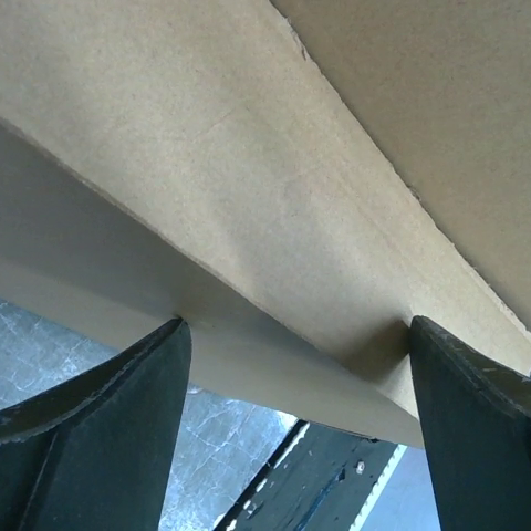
sideways move to the cardboard near 108,154: Left: 0.04 meters.
